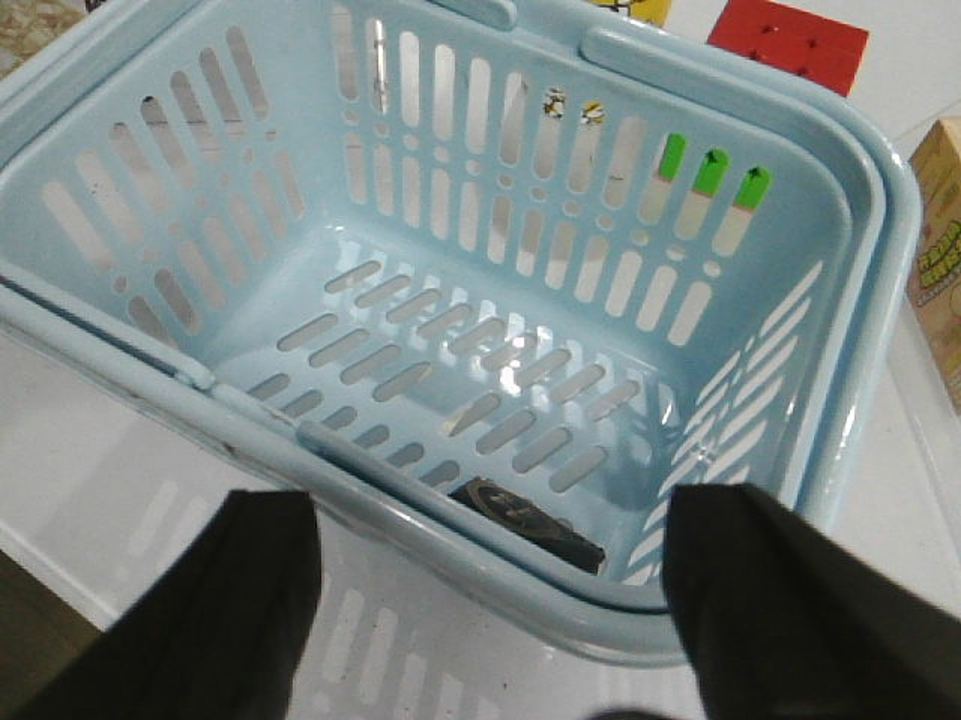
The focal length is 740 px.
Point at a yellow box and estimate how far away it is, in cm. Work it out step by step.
Location: (936, 161)
Endpoints: (933, 123), (933, 359)
Size in the image = 359 - 123 = 236 px
Real size ≈ 13.8 cm
Distance = focal length * real size / size in the image = 740 * 13.8 / 236 = 43.3 cm
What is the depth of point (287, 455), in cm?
20.2
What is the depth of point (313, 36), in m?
0.37
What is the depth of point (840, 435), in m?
0.21
